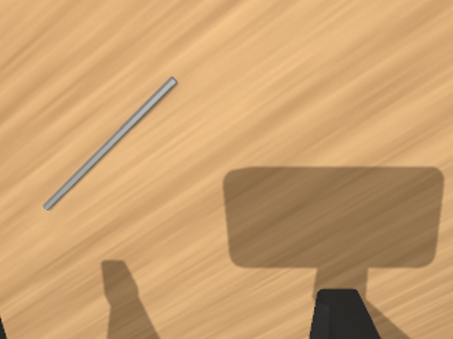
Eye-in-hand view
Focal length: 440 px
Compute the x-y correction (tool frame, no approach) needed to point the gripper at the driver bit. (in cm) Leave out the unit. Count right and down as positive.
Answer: (-2.2, -1.8)
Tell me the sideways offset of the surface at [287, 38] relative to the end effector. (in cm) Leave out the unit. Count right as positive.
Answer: 3.9
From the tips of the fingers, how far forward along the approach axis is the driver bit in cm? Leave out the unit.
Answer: 7.4
